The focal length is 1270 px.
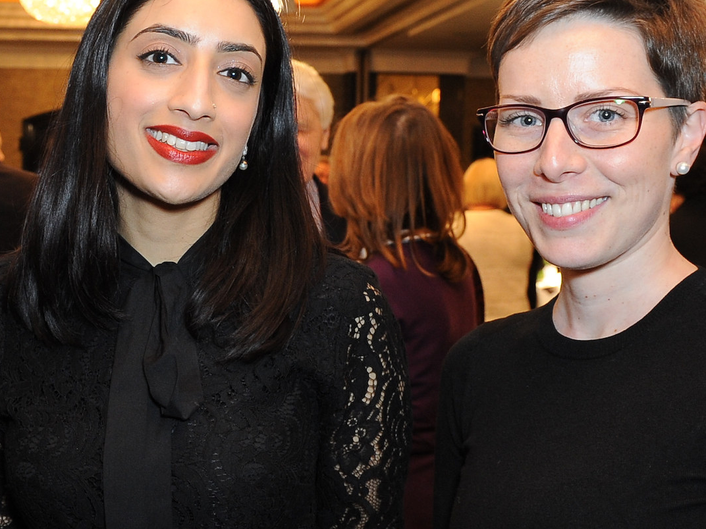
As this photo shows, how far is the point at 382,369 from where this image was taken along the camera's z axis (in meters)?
1.66

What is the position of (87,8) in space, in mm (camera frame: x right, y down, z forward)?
(-1912, -1845, 9032)

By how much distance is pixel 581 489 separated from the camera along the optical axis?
4.74 feet

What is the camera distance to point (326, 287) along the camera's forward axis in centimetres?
168

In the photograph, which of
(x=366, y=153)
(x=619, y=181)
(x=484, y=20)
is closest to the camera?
(x=619, y=181)

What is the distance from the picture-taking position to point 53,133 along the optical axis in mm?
1776

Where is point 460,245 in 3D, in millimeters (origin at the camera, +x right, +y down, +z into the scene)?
(309, -54, 3886)

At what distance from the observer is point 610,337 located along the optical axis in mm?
1525

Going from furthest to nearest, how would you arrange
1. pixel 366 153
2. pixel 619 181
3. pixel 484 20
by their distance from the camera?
pixel 484 20, pixel 366 153, pixel 619 181

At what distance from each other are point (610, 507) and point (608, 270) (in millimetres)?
275

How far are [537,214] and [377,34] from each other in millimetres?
10704

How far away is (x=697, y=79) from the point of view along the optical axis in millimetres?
1520

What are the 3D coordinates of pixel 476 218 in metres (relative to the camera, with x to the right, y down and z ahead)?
(0.44, -0.17, 4.86)

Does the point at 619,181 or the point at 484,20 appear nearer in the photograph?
the point at 619,181

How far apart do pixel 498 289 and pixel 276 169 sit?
3159 millimetres

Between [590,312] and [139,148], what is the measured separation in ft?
1.91

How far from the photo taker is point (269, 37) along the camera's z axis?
1.71 metres

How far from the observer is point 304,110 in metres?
3.65

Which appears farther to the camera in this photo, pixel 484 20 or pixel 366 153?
pixel 484 20

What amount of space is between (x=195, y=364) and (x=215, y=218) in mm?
245

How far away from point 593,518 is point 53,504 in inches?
25.4

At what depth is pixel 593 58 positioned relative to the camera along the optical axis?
1.48 metres

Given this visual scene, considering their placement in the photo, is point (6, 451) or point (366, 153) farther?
point (366, 153)
